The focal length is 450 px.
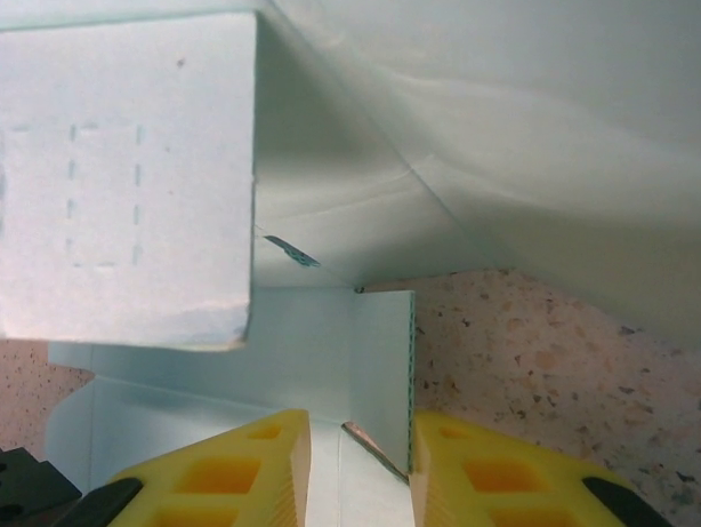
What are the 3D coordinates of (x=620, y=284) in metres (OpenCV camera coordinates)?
(0.056, 0.004, 0.092)

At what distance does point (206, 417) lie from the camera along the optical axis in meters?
0.169

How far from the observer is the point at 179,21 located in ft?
0.164

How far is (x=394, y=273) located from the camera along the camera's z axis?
4.83 inches

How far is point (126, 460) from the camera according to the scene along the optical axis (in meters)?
0.194

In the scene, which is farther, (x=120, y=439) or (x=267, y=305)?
(x=120, y=439)

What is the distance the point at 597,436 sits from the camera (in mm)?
94

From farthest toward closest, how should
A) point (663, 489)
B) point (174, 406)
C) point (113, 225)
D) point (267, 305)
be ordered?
point (174, 406), point (267, 305), point (663, 489), point (113, 225)

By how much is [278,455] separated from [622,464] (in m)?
0.071

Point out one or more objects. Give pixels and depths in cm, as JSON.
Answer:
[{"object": "perforated panel", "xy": [121, 170], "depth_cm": 5.1}]

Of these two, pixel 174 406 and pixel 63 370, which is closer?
pixel 174 406

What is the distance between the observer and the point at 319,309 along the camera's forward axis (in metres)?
0.145

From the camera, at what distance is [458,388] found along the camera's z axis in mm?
111

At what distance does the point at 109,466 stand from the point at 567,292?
0.207 m

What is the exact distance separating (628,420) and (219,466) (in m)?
0.081

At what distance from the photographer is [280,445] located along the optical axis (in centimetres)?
7.4

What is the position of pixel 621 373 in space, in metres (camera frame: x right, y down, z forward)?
(0.057, 0.023, 0.092)
